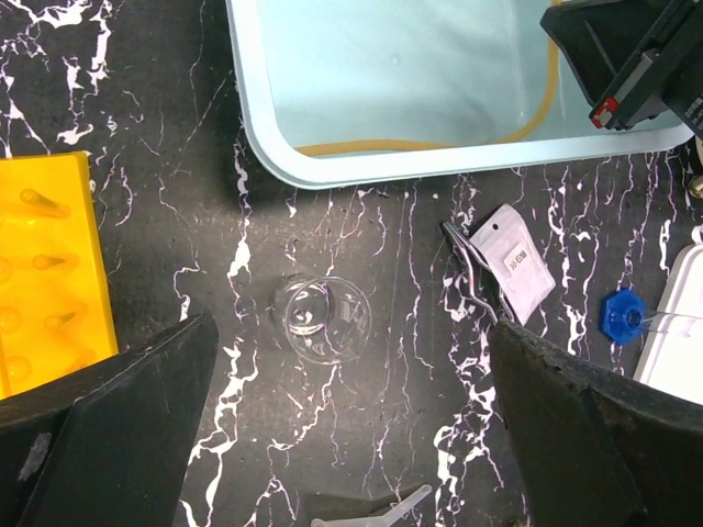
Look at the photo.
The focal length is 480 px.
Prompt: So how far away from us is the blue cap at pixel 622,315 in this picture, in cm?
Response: 46.1 centimetres

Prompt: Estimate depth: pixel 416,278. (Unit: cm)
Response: 39.9 centimetres

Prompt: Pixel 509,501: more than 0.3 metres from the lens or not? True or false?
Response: true

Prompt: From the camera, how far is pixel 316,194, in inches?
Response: 14.6 inches

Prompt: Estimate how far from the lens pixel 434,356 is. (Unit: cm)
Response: 40.6 centimetres

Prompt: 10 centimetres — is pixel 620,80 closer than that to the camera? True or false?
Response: false

